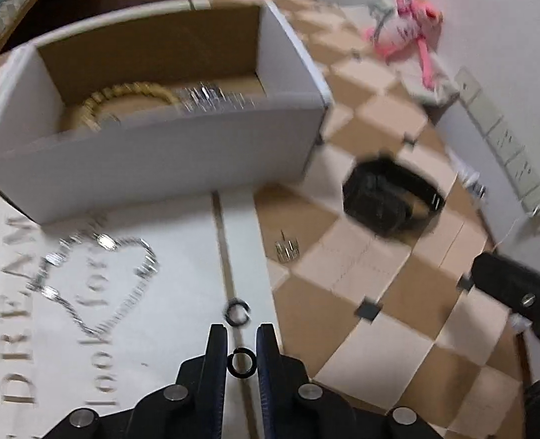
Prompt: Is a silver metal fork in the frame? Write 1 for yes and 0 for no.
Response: 0

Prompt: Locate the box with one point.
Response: (x=157, y=174)

